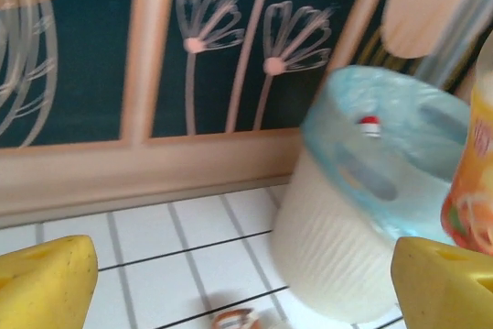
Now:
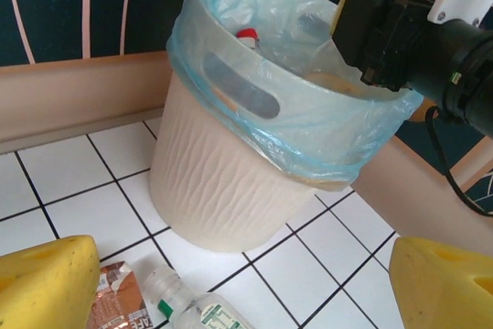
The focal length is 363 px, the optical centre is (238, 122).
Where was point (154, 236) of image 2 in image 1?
[273, 293]
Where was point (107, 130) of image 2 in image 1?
[239, 192]
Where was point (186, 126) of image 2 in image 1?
[312, 198]
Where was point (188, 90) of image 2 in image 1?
[318, 169]
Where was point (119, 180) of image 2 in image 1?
[245, 238]
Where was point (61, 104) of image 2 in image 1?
[206, 168]
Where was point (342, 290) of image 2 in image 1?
out of view
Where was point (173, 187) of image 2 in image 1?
[294, 250]
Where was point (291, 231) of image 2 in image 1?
hidden
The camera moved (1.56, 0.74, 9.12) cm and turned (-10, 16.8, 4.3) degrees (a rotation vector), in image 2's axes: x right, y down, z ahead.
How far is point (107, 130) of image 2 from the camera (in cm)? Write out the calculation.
Same point in image 1: (239, 192)
Lens distortion: small
Without the rotation = (239, 192) rotated by (10, -16.8, -4.3) degrees = (133, 133)
Parallax in x = 133 − 107 = 26 px
Pixels from centre = 133 − 238 = -105 px
Depth = (focal length × move right − pixels from centre × move ahead) / parallax = (363 × 1.56 − (-105) × 9.12) / 26 = (566.28 − (-957.6)) / 26 = 1523.88 / 26 = 58.6 cm
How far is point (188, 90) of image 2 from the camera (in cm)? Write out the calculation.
Same point in image 1: (318, 169)
Lens distortion: small
Without the rotation = (318, 169) rotated by (10, -16.8, -4.3) degrees = (211, 103)
Parallax in x = 211 − 188 = 23 px
Pixels from centre = 211 − 238 = -27 px
Depth = (focal length × move right − pixels from centre × move ahead) / parallax = (363 × 1.56 − (-27) × 9.12) / 23 = (566.28 − (-246.24)) / 23 = 812.52 / 23 = 35.3 cm
